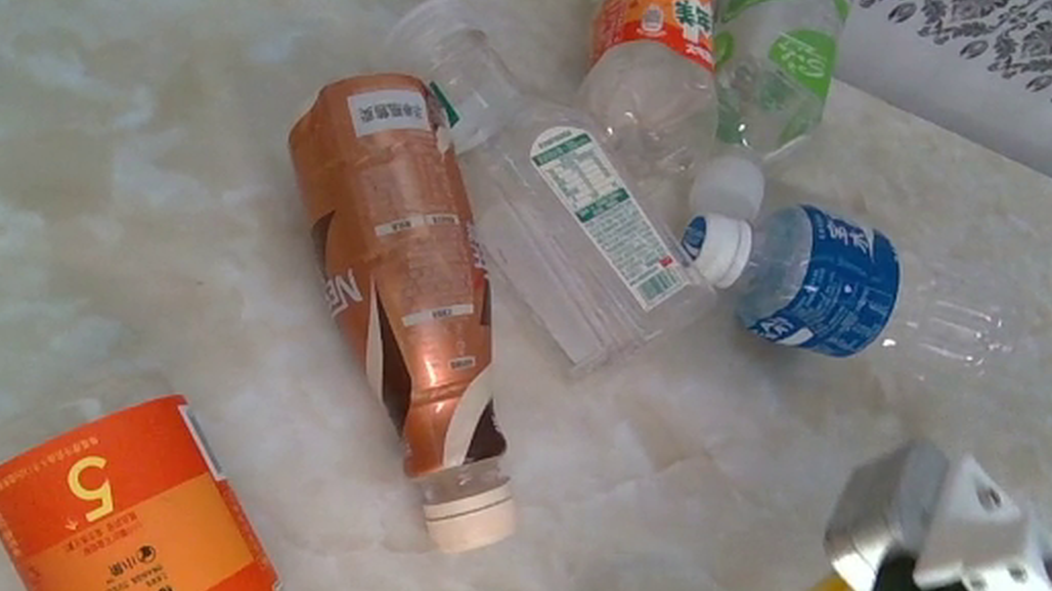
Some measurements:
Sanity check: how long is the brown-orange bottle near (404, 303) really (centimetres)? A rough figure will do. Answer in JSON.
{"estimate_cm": 16}
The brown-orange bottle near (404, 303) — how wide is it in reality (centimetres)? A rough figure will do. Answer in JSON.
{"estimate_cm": 5}
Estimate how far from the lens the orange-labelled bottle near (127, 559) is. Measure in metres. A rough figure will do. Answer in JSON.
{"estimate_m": 0.20}
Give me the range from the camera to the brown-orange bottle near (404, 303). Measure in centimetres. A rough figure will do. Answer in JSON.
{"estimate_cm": 27}
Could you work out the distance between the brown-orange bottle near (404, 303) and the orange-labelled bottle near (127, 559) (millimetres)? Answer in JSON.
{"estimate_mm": 112}
